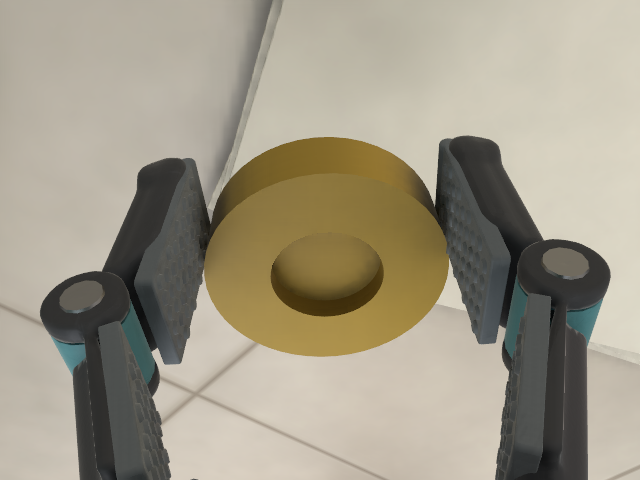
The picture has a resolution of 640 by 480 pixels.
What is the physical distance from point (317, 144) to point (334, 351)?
0.06 meters

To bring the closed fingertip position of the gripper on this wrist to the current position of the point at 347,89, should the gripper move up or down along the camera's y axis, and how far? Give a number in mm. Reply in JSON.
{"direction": "up", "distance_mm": 58}

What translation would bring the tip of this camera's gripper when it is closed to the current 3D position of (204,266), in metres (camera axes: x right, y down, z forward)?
(-0.028, 0.012, 0.002)

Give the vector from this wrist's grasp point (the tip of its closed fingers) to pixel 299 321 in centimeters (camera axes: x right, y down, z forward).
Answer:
(-0.6, 2.7, 1.5)

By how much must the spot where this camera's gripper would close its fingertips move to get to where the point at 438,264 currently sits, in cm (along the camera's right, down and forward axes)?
(2.9, 1.1, 0.5)

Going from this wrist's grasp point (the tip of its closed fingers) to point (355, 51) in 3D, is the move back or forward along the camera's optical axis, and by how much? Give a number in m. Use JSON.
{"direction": "forward", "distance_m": 0.098}

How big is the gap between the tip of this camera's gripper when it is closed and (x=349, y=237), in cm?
1.0

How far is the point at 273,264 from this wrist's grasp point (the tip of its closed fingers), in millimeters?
20

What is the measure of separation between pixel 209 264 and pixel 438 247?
2.16 inches

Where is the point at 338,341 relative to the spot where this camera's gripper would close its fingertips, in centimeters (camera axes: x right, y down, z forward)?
(0.5, 3.3, 2.1)

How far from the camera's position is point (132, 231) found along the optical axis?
0.382 ft

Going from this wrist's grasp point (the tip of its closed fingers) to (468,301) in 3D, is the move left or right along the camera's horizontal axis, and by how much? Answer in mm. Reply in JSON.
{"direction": "right", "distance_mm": 31}

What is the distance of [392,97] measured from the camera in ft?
0.81

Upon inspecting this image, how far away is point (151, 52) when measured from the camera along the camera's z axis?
250mm

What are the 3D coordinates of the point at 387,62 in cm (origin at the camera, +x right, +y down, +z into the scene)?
(2.8, -7.3, 23.7)

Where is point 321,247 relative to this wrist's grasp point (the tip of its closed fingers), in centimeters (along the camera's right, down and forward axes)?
(0.0, 0.7, 0.8)

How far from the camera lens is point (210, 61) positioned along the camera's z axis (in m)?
0.25

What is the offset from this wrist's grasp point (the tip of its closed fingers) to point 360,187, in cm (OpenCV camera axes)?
(0.9, -0.6, -1.0)

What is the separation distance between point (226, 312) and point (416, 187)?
0.06 m

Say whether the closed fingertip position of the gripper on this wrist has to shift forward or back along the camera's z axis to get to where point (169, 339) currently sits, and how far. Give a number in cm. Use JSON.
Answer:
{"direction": "back", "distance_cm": 2.2}
